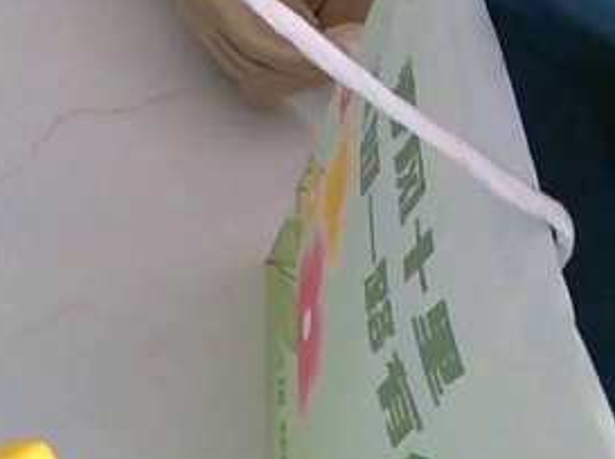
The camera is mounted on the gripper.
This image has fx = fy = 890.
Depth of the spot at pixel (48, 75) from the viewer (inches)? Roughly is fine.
18 inches.

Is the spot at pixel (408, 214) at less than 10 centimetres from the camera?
Nope.

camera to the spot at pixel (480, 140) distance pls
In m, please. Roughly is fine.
0.16 metres.

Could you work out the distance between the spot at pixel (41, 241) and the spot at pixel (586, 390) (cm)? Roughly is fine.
32 centimetres.

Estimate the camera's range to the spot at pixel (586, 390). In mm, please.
137 millimetres.

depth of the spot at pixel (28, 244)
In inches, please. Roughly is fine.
16 inches.

